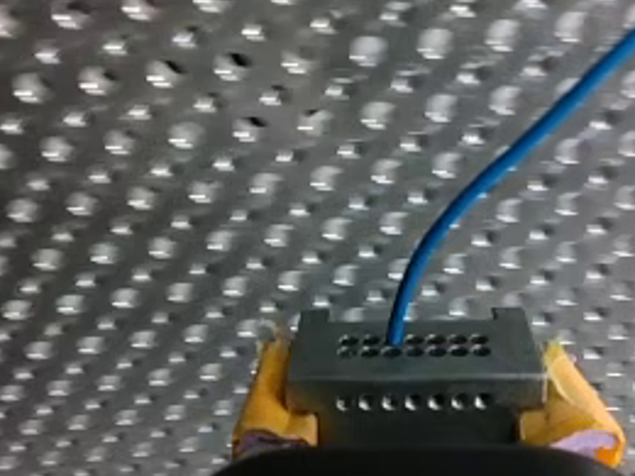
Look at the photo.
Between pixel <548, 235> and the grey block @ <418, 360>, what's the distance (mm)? Roughly 147 mm.
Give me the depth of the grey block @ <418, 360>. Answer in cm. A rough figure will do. Roughly 12 cm.
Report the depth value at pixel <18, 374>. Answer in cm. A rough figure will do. Roughly 30 cm.
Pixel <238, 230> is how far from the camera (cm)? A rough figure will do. Roughly 26 cm.
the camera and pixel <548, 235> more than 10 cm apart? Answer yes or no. Yes.
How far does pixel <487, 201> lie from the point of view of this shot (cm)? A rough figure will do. Roughly 24 cm.
